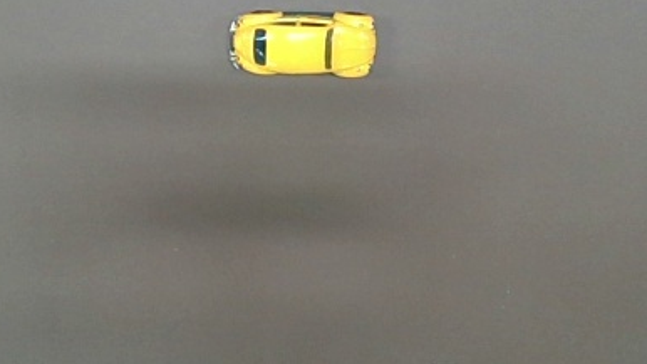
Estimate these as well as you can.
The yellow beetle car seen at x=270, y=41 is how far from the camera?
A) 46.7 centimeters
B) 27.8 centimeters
A) 46.7 centimeters
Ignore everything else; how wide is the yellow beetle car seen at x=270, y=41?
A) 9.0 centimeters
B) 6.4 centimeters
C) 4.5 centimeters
C) 4.5 centimeters
